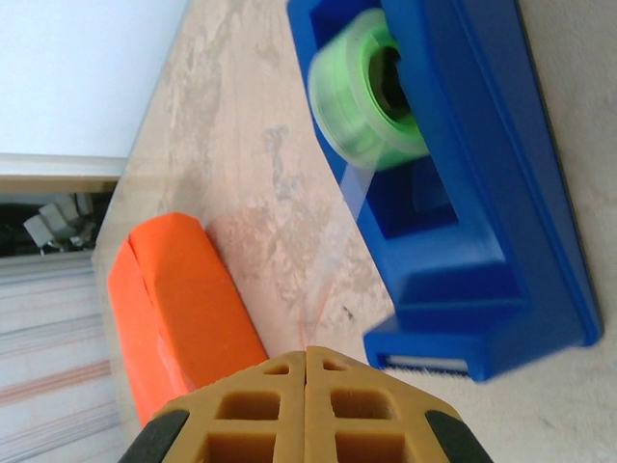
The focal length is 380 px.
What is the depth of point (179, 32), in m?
0.39
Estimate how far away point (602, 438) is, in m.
0.14
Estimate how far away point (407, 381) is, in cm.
20.1
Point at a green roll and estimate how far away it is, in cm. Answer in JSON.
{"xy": [361, 110], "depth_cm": 11.0}
